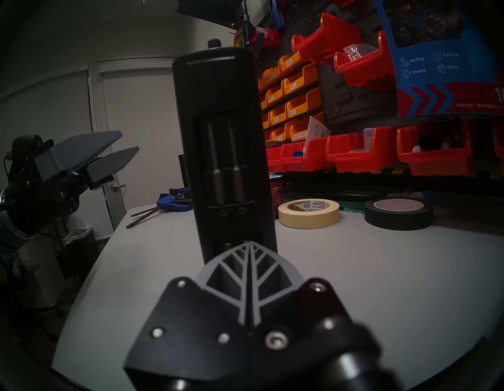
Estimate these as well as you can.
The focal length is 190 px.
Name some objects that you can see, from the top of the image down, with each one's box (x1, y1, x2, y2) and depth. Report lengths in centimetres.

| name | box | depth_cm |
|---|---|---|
| red plastic bin | [291, 13, 361, 65] | 34.8 |
| red plastic bin | [334, 31, 396, 90] | 28.5 |
| orange plastic bin | [282, 63, 318, 95] | 52.3 |
| white door | [101, 67, 183, 211] | 205.3 |
| orange plastic bin | [285, 87, 322, 118] | 60.5 |
| orange plastic bin | [268, 104, 287, 126] | 65.7 |
| orange plastic bin | [290, 112, 325, 142] | 61.8 |
| orange plastic bin | [262, 114, 270, 129] | 78.7 |
| red plastic bin | [325, 127, 399, 172] | 30.6 |
| red plastic bin | [281, 138, 333, 171] | 44.1 |
| red plastic bin | [266, 147, 289, 172] | 54.2 |
| blue clamp | [157, 195, 193, 212] | 60.7 |
| black tape roll | [364, 197, 434, 231] | 25.9 |
| beige masking tape roll | [278, 199, 340, 229] | 31.8 |
| green cutting mat | [283, 199, 365, 214] | 38.8 |
| black trash can | [63, 226, 99, 283] | 158.7 |

